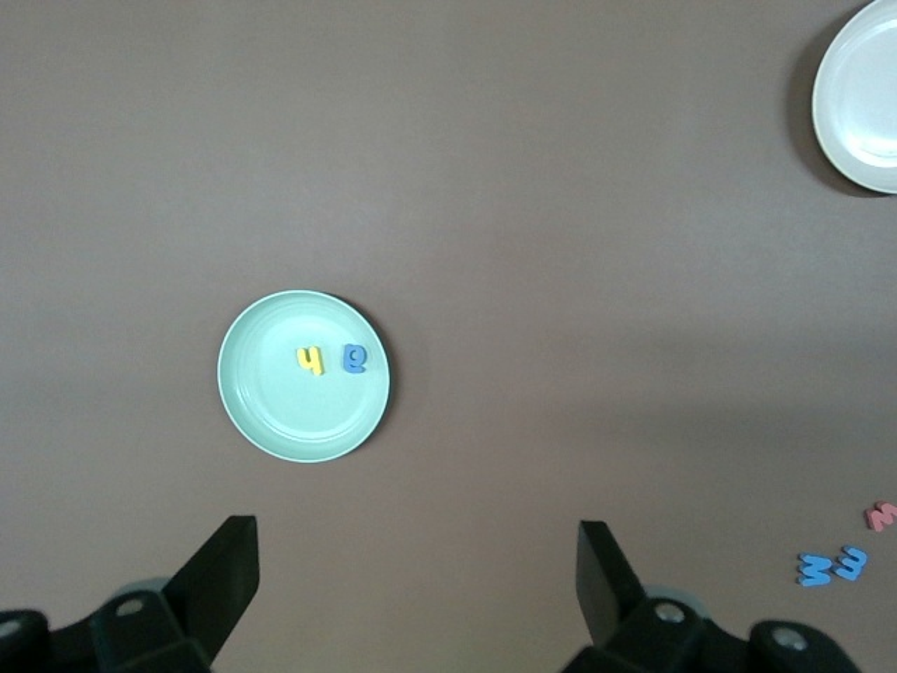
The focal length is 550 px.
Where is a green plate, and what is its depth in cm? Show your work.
Position in the image: (265, 407)
Edges: (217, 376), (388, 376)
Span in pixels = 388 - 217 = 171 px
Real span ~ 19.8 cm
Depth = focal length * real span / span in pixels = 550 * 19.8 / 171 = 63.7 cm
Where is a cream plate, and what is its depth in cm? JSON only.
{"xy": [858, 90], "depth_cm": 56.1}
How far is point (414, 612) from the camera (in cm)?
67.6
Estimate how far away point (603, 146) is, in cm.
59.0
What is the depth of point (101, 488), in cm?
67.7
